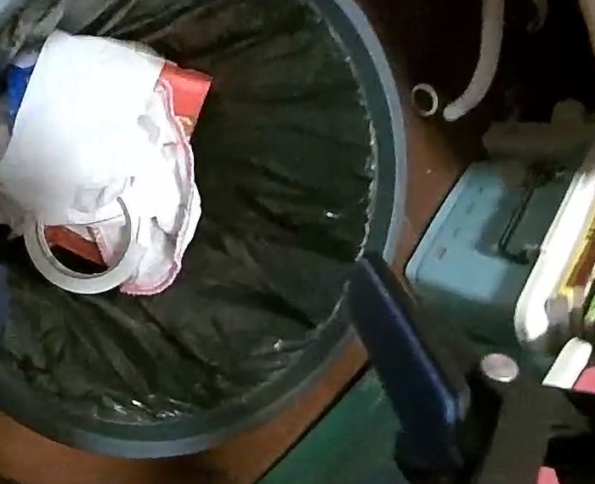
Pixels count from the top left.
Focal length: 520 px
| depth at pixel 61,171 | 338 millimeters |
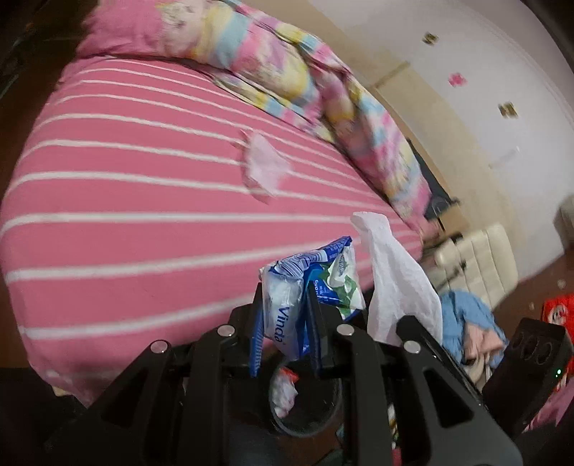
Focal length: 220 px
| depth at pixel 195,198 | 313 millimeters |
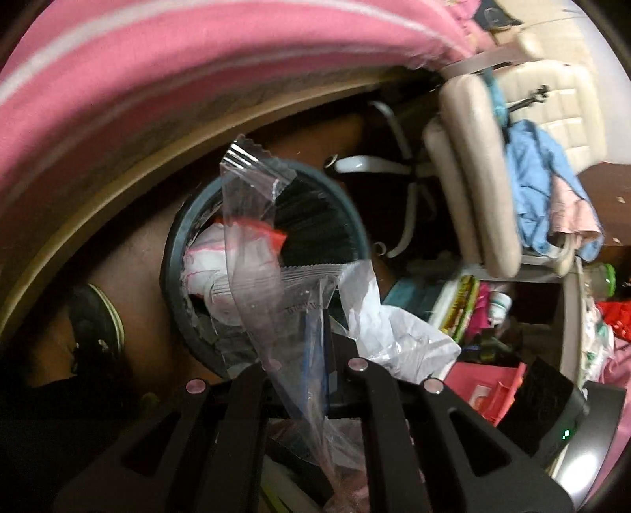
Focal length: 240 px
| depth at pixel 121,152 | 137 millimeters |
